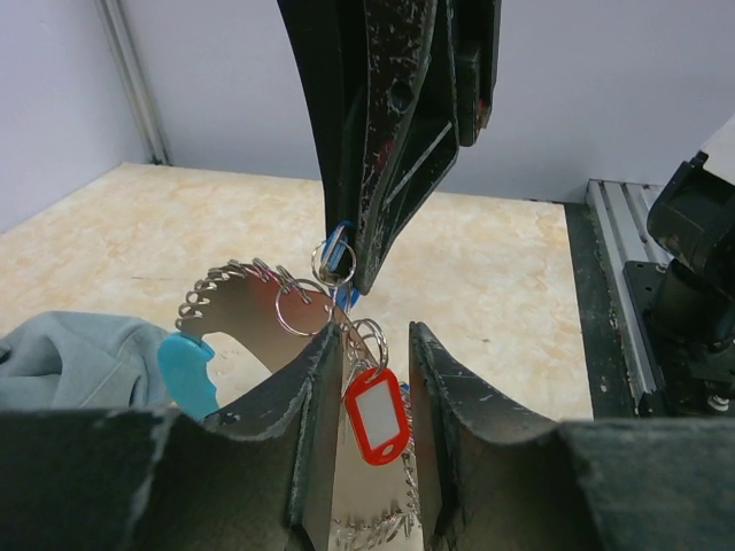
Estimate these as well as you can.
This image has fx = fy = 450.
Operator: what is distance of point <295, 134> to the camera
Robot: 726 mm
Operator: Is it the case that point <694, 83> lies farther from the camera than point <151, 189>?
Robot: no
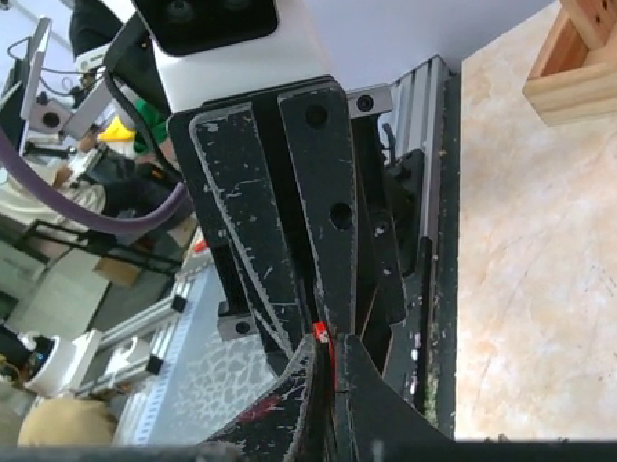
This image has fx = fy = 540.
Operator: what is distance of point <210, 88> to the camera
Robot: 189 mm
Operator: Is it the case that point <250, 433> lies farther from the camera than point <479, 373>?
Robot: no
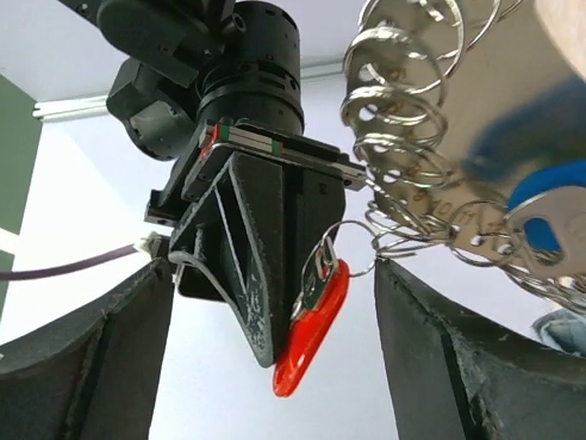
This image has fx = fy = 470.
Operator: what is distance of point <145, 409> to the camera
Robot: 120 mm
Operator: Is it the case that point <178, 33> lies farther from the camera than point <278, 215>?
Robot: yes
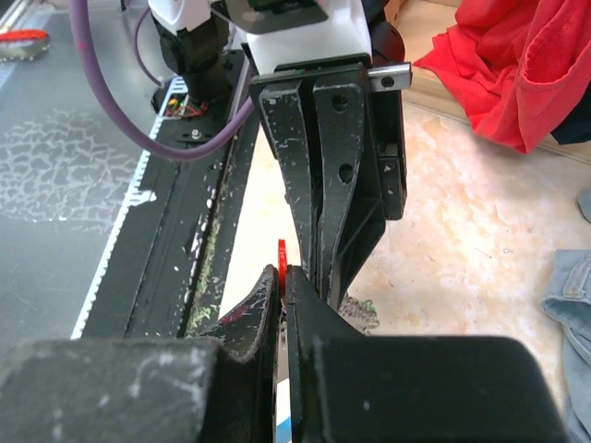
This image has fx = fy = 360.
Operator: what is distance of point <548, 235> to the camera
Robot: 391 mm
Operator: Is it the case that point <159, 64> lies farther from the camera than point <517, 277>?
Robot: yes
